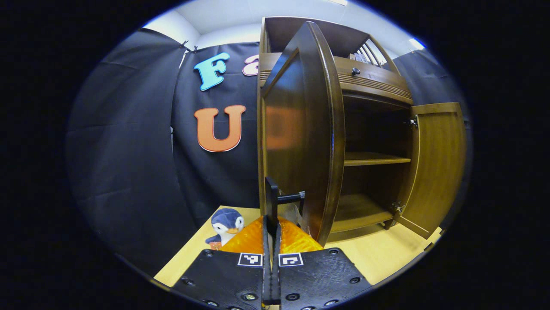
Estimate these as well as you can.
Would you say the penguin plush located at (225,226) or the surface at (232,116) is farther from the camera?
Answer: the surface at (232,116)
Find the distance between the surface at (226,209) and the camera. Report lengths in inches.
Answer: about 13.8 in
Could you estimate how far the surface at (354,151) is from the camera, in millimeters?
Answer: about 609 mm
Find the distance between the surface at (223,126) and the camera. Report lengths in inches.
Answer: about 27.9 in
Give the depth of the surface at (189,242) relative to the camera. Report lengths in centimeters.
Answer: about 36.7 cm
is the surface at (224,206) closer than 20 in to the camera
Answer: no
